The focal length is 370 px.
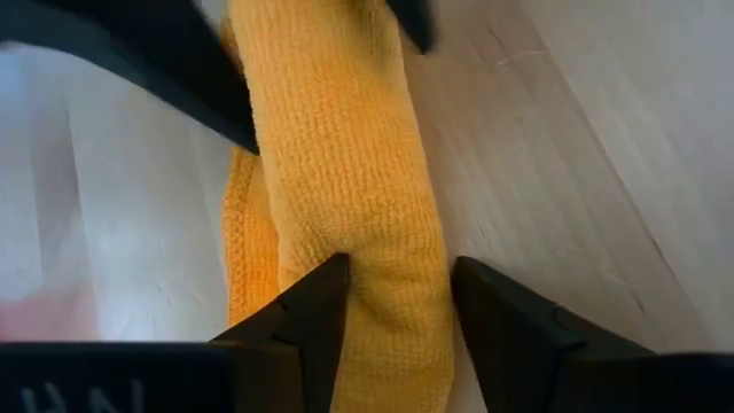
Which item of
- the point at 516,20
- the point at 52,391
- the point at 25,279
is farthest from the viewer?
the point at 25,279

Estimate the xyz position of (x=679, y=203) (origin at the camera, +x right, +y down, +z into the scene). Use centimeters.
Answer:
(6.9, -0.1, 8.2)

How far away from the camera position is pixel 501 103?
0.101 metres

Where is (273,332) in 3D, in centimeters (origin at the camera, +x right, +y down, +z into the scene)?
(-1.6, 2.0, 6.2)

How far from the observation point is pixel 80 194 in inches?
7.34

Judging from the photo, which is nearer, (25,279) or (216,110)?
(216,110)

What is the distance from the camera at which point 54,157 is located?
7.87 inches

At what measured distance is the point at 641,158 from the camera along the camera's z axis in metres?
0.086

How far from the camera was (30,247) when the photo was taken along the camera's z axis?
0.672 feet

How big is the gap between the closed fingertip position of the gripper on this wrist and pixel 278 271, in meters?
0.045

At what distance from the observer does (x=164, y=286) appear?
0.507 feet

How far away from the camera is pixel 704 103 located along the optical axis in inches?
3.21

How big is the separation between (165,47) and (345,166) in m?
0.062

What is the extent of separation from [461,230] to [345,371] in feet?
0.171

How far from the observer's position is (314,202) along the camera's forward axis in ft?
0.336

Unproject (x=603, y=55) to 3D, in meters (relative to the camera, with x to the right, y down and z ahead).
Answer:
(0.058, -0.038, 0.091)

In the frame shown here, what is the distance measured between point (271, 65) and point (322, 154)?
0.094 ft

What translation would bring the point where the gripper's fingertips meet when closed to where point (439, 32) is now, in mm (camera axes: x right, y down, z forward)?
(11, -72, 0)

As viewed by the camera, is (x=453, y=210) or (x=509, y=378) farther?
(x=453, y=210)

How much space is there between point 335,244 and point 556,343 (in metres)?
0.061

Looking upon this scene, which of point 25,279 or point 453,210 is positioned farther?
point 25,279

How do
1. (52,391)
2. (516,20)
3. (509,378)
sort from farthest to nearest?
(516,20)
(509,378)
(52,391)

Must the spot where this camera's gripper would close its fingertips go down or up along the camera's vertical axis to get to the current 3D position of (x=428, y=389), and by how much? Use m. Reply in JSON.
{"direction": "down", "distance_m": 0.030}

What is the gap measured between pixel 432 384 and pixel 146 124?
16.2 cm

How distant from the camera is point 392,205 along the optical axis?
0.100 m

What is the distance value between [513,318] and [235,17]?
0.347ft

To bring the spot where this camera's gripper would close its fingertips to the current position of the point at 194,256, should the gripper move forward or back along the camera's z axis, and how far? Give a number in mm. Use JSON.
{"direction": "forward", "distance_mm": 38}
